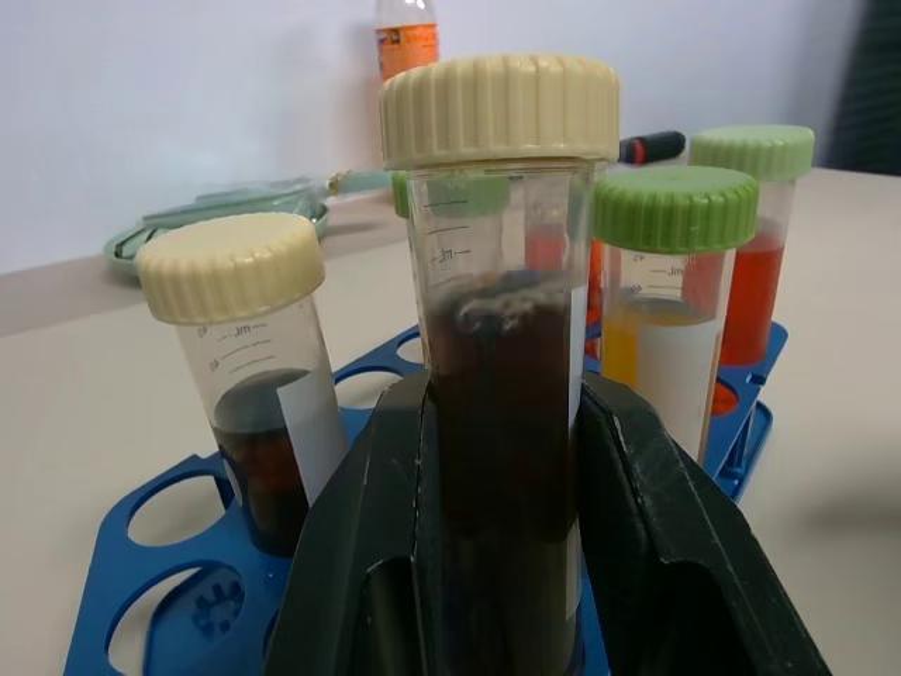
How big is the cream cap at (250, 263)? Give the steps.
Actual size ~ 3.3 cm
Opposite edges: (144, 287), (319, 248)
Apparent size = sqrt((319 - 144)**2 + (287 - 248)**2) = 179 px
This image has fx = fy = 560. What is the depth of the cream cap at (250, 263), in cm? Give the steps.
Distance = focal length * actual size / apparent size = 560 * 3.3 / 179 = 10.3 cm
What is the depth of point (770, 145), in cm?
15.7
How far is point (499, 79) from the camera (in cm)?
6.2
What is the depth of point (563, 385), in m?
0.08
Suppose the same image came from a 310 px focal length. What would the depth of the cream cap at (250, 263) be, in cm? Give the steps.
Distance = focal length * actual size / apparent size = 310 * 3.3 / 179 = 5.7 cm
